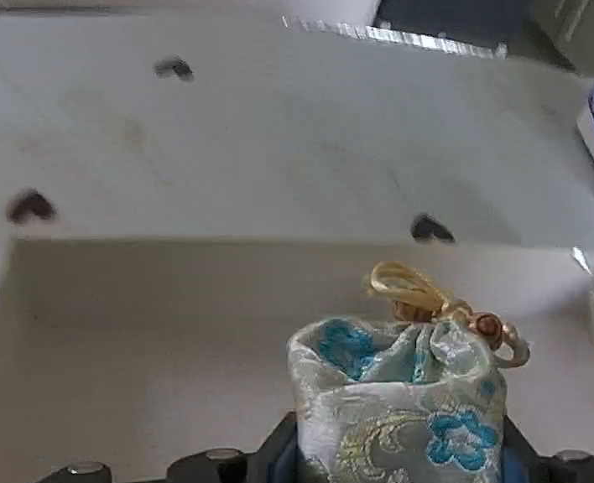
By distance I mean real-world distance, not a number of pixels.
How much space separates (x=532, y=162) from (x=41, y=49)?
39.2 cm

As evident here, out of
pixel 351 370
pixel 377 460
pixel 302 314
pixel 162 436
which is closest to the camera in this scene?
pixel 377 460

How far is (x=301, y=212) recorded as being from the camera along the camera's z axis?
366 millimetres

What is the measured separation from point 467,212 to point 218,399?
214mm

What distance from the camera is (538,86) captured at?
21.79 inches

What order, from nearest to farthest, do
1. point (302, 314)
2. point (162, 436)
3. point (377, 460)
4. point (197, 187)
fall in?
1. point (377, 460)
2. point (162, 436)
3. point (302, 314)
4. point (197, 187)

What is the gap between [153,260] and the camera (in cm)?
26.6

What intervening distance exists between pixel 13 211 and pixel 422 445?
0.932 feet

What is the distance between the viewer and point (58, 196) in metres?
0.340

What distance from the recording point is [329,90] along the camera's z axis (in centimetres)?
46.8

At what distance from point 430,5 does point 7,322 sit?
4.565ft

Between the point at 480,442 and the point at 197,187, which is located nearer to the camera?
the point at 480,442

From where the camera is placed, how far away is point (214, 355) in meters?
0.279

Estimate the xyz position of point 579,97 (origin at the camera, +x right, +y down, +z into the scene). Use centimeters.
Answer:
(27.1, -14.5, 55.7)

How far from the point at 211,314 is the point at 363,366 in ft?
0.523

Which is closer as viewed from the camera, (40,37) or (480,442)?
(480,442)

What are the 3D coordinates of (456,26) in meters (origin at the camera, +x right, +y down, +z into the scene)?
(0.383, -0.544, 1.467)

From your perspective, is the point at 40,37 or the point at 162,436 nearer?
the point at 162,436

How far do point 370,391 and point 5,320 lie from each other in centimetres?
17.2

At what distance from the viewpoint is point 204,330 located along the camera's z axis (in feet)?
0.944

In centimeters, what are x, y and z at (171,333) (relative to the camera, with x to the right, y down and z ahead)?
(-5.8, 4.1, 28.3)

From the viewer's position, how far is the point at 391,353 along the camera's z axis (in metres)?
0.142

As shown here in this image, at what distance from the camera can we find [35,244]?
0.809ft
